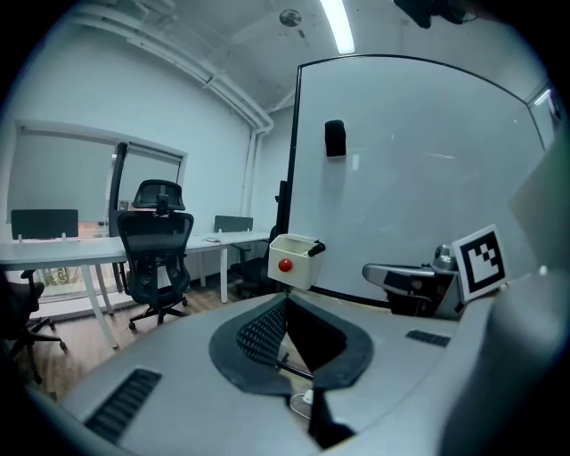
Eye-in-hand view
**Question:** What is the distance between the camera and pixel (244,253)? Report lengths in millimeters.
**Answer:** About 1291 millimeters.

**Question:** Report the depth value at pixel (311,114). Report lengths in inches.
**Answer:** About 14.3 inches.

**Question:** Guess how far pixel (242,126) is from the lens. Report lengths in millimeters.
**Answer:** About 2073 millimeters.

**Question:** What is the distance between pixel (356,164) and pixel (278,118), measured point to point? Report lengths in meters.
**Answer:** About 2.804 meters.

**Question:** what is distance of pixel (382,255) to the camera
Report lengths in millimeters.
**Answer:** About 292 millimeters.

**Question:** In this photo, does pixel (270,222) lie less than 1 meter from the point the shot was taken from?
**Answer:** No.

